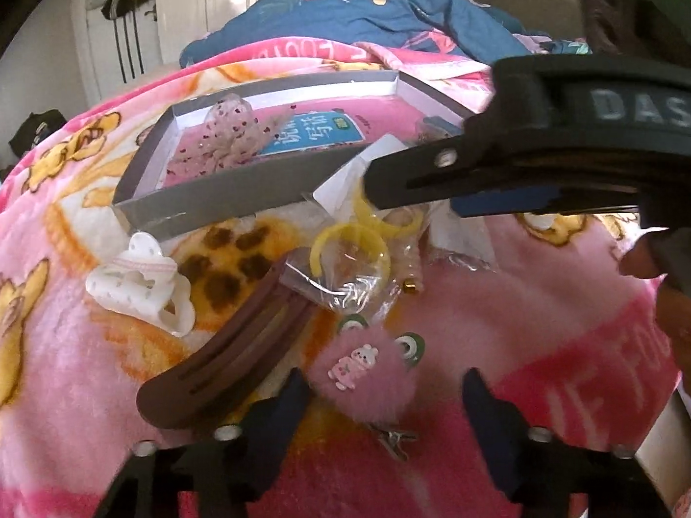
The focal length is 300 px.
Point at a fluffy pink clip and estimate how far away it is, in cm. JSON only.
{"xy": [373, 376], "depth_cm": 9.9}
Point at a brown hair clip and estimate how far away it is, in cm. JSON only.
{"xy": [226, 361], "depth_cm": 11.3}
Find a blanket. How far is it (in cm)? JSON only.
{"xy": [530, 308], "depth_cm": 15.3}
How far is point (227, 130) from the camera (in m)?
0.192
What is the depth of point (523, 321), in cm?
14.8
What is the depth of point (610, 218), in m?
0.222
